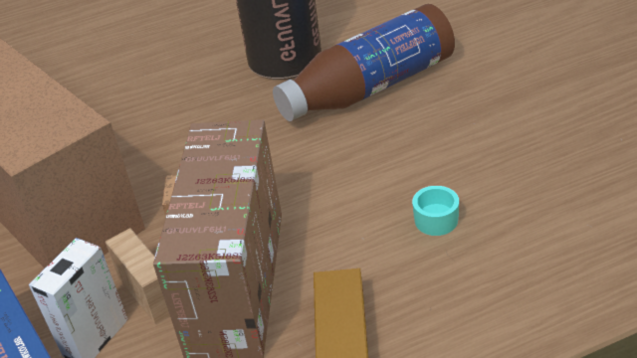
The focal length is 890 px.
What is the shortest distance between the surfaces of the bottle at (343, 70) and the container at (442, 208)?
121 millimeters

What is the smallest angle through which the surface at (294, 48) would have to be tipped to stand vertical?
0°

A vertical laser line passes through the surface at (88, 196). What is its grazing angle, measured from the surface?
0°

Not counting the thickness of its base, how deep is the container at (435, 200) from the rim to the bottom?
14 millimeters

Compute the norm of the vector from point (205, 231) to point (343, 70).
235 millimeters

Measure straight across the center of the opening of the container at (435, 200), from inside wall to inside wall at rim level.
25 millimeters

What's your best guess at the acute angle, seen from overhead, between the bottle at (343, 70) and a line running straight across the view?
34°

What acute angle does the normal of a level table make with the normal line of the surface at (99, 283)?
90°

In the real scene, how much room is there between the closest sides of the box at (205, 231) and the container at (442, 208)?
93 millimeters

